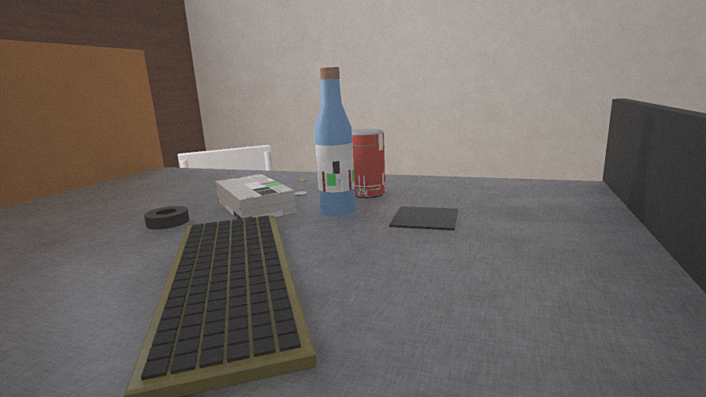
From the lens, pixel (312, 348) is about 306 mm away.
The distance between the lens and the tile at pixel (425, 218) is 613 mm.
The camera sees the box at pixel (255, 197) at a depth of 639 mm.
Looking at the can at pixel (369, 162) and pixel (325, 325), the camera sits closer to pixel (325, 325).
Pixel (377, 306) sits 385 mm from the camera.
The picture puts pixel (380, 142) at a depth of 729 mm.
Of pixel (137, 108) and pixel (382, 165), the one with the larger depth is pixel (137, 108).
